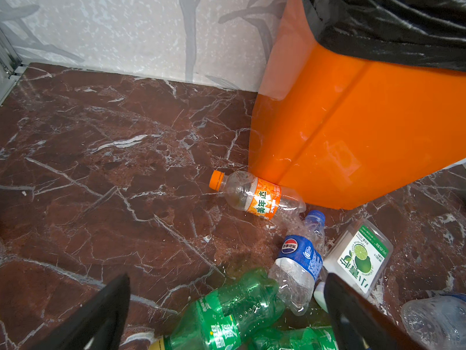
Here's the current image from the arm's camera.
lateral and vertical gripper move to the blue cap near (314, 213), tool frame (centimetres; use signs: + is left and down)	-15.8, 12.5
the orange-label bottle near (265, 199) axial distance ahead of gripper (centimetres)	19.4
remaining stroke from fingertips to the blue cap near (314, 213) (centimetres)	21.8
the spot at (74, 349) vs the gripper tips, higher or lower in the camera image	lower
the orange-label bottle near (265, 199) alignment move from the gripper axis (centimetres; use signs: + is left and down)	-6.4, 8.2
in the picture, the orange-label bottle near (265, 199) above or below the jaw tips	above
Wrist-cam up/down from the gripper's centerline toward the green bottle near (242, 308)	down
